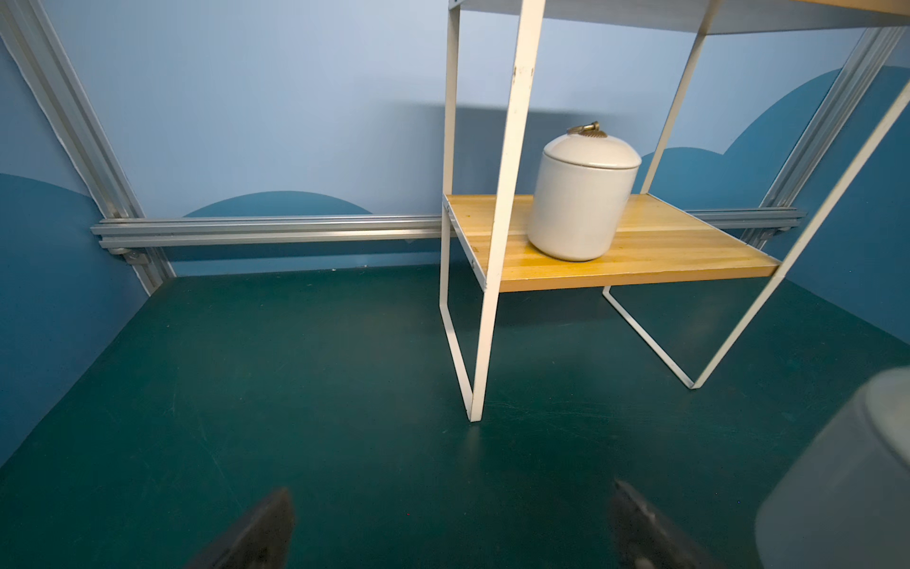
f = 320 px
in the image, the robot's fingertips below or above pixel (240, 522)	above
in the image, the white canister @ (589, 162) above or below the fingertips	above
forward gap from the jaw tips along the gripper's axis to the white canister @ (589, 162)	0.184 metres
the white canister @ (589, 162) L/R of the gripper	right
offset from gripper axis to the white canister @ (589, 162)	0.100 metres right; 0.073 metres up
